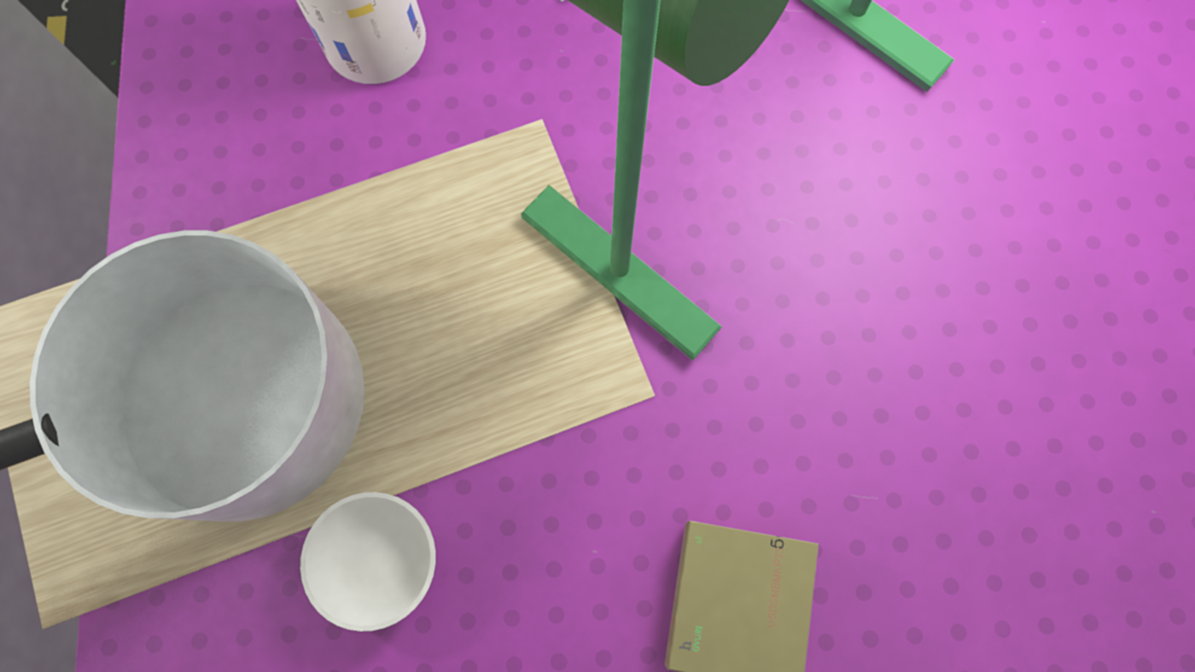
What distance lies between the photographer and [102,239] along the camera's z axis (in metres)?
1.277

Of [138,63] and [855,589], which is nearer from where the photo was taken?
[855,589]

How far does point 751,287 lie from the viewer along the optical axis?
620 millimetres

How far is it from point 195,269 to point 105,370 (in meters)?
0.088

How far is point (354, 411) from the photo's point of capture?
57.6 cm

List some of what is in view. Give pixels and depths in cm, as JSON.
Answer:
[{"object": "box", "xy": [741, 602], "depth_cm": 53.9}, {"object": "bowl", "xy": [368, 561], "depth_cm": 56.6}]

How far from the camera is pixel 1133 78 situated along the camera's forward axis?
0.663 m

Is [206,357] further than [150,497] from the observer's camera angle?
Yes

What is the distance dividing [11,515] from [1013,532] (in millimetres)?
1073

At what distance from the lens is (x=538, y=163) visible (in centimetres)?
64.2

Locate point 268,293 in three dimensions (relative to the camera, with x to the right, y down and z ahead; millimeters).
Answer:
(-230, -30, 612)

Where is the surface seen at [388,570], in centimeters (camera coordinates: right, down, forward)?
(-13.5, 15.2, 56.5)

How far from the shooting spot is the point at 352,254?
62.3 centimetres

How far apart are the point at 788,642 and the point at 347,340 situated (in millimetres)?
340

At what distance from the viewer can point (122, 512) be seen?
0.484 m

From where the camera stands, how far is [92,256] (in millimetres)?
1246

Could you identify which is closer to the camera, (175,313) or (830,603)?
(830,603)

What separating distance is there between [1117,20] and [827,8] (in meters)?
0.228
